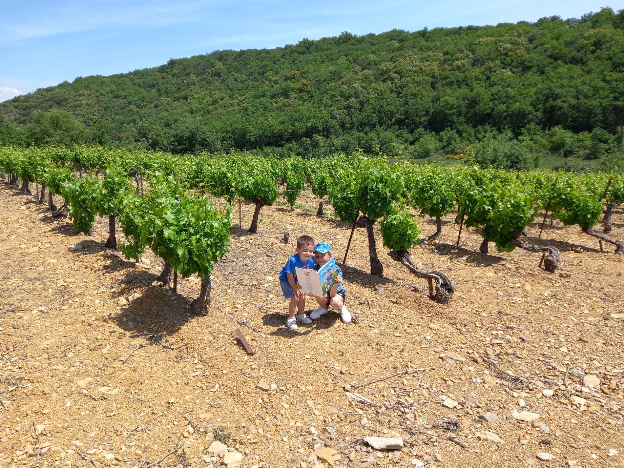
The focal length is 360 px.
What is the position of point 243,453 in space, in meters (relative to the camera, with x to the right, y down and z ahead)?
(-0.68, 2.18, 3.58)

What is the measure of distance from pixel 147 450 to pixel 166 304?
2911mm

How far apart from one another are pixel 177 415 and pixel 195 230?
8.20 feet

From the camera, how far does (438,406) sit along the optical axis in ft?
14.0

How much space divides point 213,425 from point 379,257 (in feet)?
23.4

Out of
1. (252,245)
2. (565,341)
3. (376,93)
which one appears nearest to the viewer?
(565,341)

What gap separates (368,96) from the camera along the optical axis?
2692 inches

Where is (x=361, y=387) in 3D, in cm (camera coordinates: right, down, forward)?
(62, 192, 448)

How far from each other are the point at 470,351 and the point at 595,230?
1432 cm

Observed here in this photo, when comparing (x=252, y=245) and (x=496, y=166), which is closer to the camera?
(x=252, y=245)

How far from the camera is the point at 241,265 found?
8.70 meters

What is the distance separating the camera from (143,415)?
4025 mm

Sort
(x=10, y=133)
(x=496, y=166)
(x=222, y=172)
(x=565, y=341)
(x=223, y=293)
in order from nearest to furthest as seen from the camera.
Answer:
(x=565, y=341) → (x=223, y=293) → (x=222, y=172) → (x=496, y=166) → (x=10, y=133)

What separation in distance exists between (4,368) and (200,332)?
95.0 inches

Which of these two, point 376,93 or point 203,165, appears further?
point 376,93

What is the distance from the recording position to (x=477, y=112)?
57303 mm

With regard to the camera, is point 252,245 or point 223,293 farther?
point 252,245

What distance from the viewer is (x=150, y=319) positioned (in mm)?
5870

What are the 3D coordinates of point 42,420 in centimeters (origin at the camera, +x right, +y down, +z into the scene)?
(-286, 198, 386)

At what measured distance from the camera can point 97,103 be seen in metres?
80.0

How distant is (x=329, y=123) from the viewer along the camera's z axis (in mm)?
62887

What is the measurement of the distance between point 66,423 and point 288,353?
258cm

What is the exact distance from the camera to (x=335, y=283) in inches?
219
